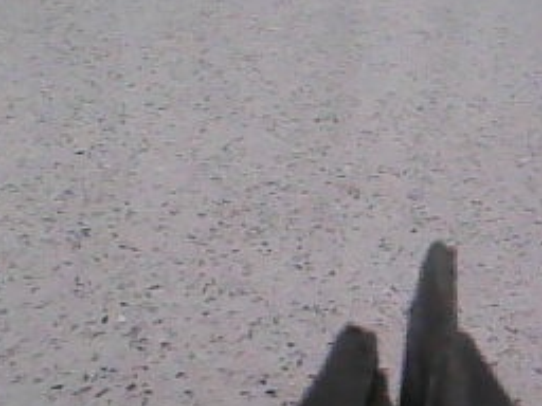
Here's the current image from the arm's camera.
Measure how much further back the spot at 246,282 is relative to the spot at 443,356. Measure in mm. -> 188 mm
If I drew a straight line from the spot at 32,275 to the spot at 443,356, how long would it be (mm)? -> 208 mm
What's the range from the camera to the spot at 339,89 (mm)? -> 432 mm
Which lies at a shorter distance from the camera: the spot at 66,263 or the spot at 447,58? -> the spot at 66,263
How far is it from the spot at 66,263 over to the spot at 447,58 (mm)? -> 236 mm
